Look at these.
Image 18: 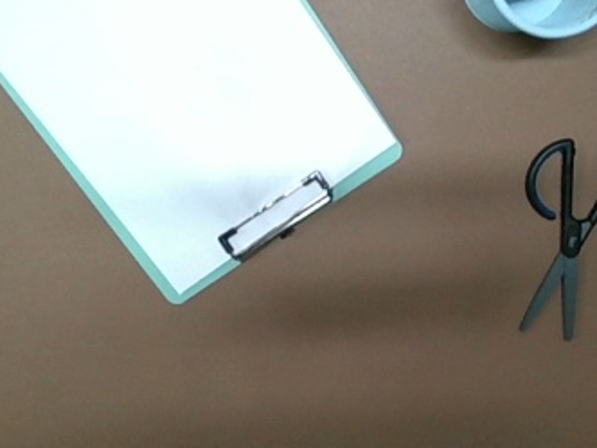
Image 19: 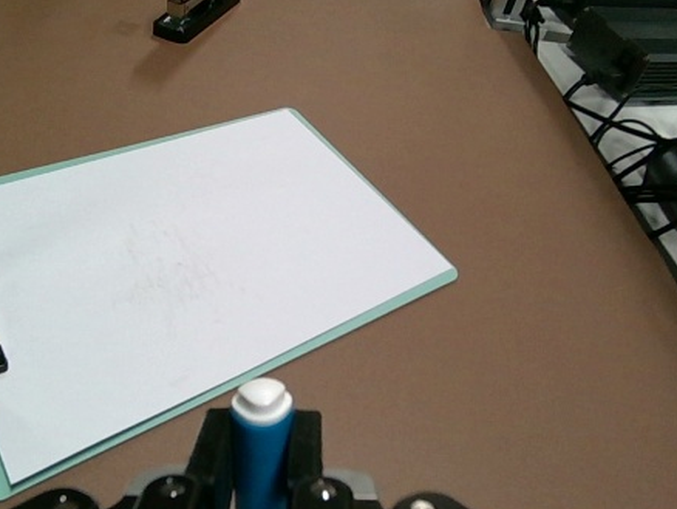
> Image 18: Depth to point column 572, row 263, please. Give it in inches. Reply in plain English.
The depth of point column 572, row 263 is 21.3 inches.
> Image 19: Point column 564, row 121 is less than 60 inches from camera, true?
Yes.
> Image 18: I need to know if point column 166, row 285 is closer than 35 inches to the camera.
Yes.
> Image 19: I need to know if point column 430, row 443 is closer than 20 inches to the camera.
Yes.
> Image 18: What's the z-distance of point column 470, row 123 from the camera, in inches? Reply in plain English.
Along the camera's viewing axis, point column 470, row 123 is 20.7 inches out.
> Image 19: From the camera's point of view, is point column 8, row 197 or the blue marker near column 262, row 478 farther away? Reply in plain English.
Of the blue marker near column 262, row 478 and point column 8, row 197, the camera is farther from point column 8, row 197.
